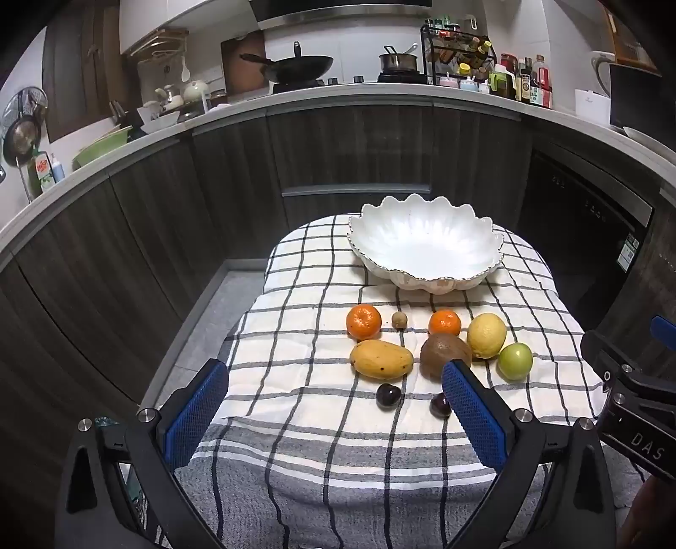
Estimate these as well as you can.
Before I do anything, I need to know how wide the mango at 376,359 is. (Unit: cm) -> 4.5 cm
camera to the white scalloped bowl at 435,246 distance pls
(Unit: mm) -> 498 mm
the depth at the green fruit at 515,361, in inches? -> 9.7 in
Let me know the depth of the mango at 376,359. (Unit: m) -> 0.285 m
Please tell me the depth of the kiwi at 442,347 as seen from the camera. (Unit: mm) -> 271 mm
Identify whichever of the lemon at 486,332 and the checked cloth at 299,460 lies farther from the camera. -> the lemon
